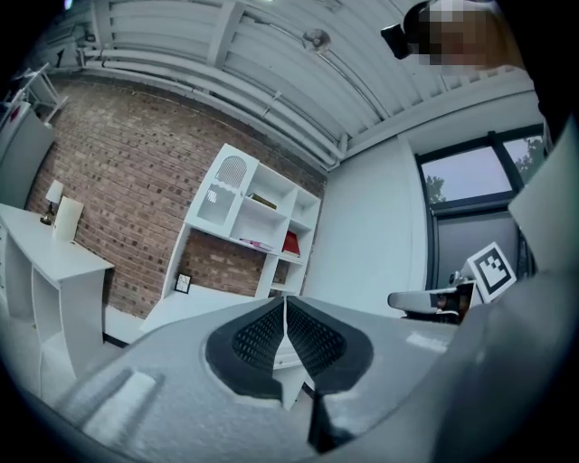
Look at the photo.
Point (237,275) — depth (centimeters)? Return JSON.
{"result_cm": 116.0}
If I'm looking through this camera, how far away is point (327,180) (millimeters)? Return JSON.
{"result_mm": 1913}
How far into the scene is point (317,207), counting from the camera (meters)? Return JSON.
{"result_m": 1.321}
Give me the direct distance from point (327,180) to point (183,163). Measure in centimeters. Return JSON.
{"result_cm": 178.1}
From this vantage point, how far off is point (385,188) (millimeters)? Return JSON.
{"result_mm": 1100}
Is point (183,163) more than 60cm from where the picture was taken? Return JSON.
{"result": true}
